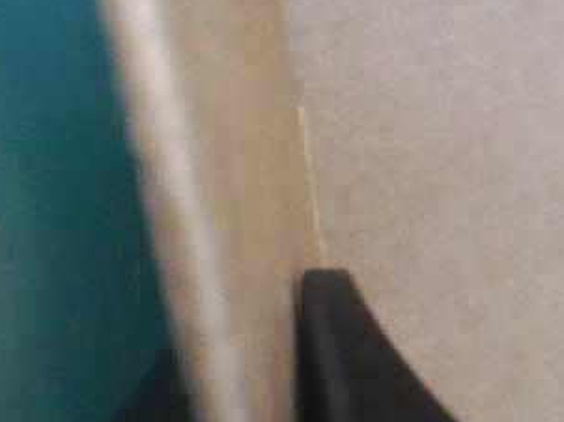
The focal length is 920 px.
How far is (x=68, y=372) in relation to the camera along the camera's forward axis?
0.188 m

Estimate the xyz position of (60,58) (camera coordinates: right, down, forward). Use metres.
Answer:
(-0.042, -0.029, 0.171)

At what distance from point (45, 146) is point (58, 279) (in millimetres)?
26

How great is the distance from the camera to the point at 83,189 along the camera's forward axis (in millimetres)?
178

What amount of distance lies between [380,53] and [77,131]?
60 mm

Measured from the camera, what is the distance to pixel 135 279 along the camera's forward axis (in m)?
0.183

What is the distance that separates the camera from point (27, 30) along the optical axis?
16.9 centimetres

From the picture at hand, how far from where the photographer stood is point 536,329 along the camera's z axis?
0.541 feet

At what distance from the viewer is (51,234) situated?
180 millimetres

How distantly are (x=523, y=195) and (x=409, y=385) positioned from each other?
0.078 metres

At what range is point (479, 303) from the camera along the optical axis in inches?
6.45

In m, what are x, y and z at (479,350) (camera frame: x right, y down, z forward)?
(0.034, 0.024, 0.166)

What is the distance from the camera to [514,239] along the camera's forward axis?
0.162 m

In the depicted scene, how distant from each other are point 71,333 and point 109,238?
0.021 m

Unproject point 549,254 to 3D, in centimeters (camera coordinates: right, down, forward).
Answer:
(4.6, 0.7, 16.2)

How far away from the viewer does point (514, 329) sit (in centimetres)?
16.5
